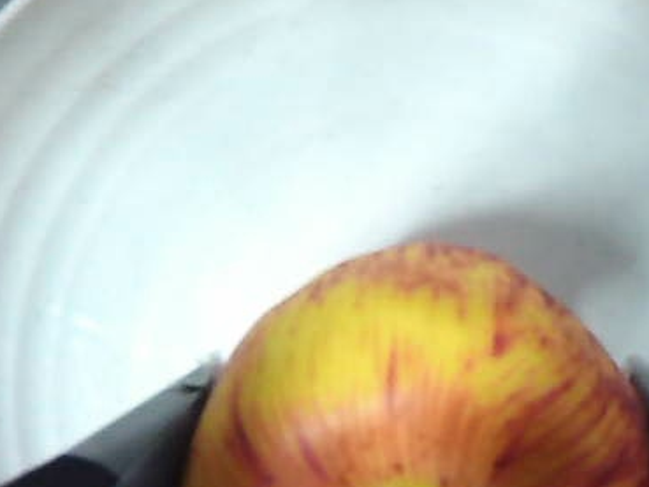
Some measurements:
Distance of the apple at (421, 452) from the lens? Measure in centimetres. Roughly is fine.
The apple at (421, 452) lies at roughly 9 centimeters from the camera.

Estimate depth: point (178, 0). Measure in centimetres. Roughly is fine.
The z-distance from the camera to point (178, 0) is 15 centimeters.

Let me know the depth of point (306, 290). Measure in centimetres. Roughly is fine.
Relative to the camera, point (306, 290) sits at a depth of 11 centimeters.

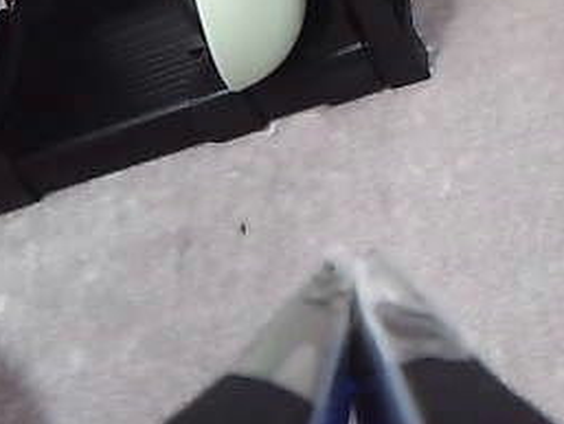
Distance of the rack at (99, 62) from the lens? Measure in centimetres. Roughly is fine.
The rack at (99, 62) lies at roughly 46 centimeters from the camera.

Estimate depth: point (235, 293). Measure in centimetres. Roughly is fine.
The z-distance from the camera to point (235, 293) is 36 centimeters.

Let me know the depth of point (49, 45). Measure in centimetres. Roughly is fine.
Relative to the camera, point (49, 45) sits at a depth of 47 centimeters.

